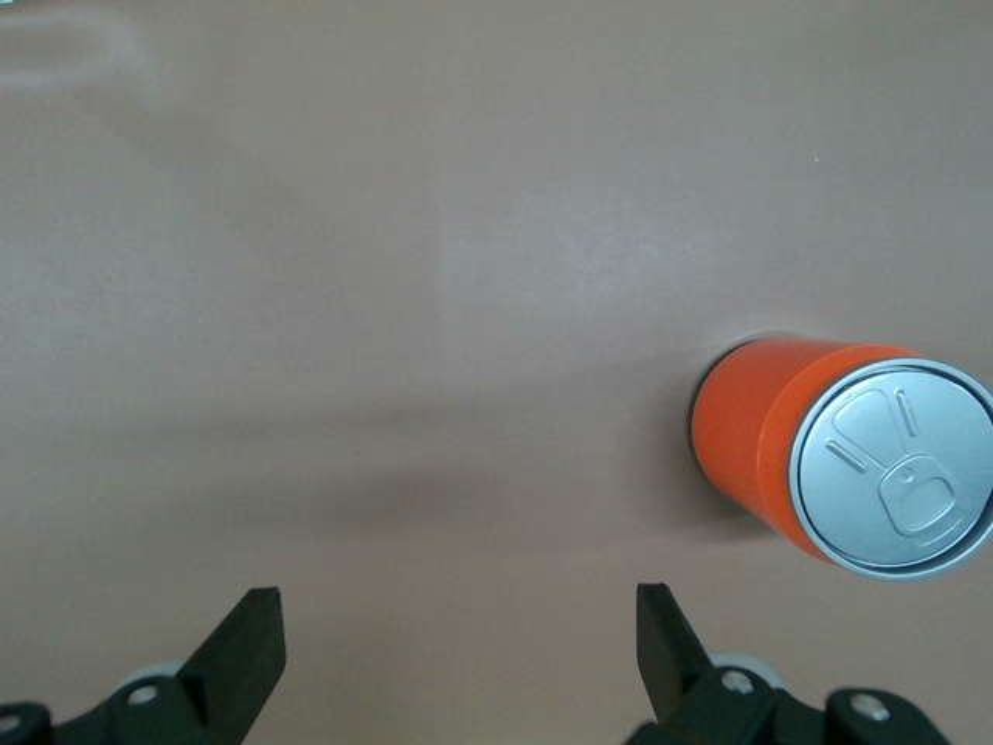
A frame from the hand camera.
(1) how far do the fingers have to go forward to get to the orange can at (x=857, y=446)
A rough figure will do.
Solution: Around 27 centimeters forward.
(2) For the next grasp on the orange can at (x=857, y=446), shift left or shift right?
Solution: It's right for the orange can at (x=857, y=446).
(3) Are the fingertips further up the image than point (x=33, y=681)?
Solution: Yes.
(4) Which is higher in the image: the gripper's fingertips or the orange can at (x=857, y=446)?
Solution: The orange can at (x=857, y=446) is higher in the image.
